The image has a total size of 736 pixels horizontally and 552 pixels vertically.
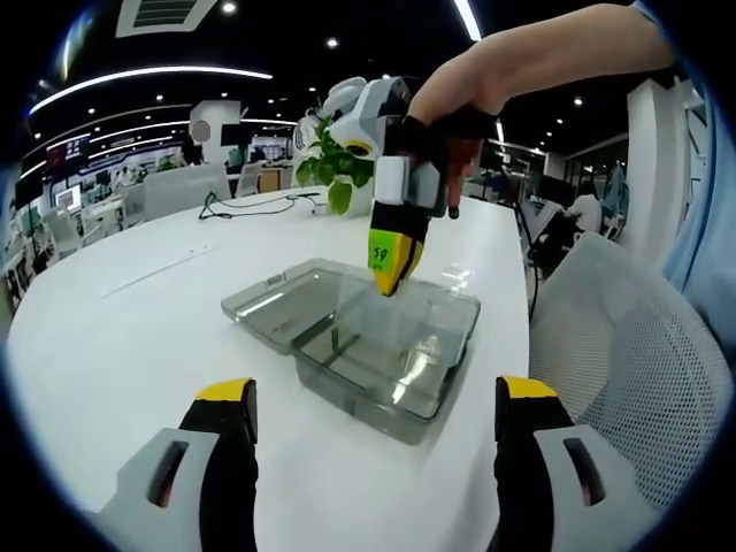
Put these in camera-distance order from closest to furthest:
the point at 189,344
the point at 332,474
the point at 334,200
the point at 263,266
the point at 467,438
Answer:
1. the point at 332,474
2. the point at 467,438
3. the point at 189,344
4. the point at 263,266
5. the point at 334,200

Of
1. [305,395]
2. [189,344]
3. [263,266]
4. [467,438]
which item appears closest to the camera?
[467,438]

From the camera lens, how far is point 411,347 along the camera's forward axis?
0.24 m

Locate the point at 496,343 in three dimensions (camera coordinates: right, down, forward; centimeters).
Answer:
(14.4, 8.2, 25.3)

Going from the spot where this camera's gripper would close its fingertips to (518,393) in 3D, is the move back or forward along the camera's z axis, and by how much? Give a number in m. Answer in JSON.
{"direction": "back", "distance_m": 0.035}

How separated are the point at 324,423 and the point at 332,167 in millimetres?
626

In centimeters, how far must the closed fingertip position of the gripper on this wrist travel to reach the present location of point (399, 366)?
10.6

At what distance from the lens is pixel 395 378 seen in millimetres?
201

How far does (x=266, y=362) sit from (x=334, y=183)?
555 mm

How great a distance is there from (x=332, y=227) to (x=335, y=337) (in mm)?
434

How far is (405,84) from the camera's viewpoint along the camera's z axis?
0.540 ft

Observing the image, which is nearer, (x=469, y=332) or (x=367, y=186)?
(x=469, y=332)

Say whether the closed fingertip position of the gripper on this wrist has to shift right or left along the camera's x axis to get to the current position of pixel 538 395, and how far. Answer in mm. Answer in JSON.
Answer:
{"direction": "right", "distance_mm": 67}

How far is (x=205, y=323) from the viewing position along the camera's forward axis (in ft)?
0.76

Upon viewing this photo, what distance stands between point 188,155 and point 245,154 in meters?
0.97

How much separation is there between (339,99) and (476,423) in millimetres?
297

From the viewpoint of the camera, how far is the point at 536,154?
411.7 centimetres

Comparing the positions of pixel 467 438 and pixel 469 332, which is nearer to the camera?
pixel 467 438

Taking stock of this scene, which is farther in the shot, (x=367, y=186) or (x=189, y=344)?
(x=367, y=186)

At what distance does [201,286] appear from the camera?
0.978ft

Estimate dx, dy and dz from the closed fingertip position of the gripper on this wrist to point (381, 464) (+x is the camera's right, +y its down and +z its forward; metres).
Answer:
(0.001, 0.071, 0.013)

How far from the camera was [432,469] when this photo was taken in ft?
0.41

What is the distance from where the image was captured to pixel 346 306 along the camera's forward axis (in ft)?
0.77

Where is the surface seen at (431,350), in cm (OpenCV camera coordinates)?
(6.0, 7.9, 23.8)

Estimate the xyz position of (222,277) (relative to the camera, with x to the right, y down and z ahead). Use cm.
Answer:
(-23.9, 0.6, 32.9)

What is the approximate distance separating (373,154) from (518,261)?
0.47 m

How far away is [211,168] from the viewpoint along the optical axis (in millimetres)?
901
